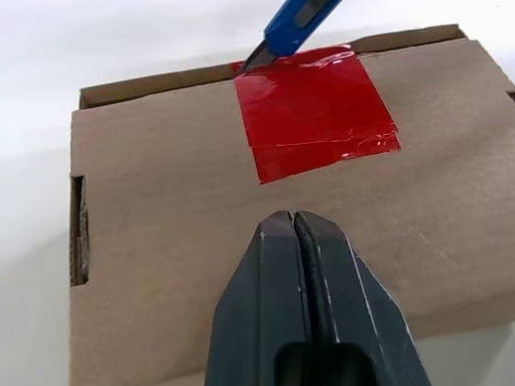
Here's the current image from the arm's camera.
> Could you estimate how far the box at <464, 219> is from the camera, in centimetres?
10.2
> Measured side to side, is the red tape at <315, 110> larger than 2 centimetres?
Yes.
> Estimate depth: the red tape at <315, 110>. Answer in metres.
0.126
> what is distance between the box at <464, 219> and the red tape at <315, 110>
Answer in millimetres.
55
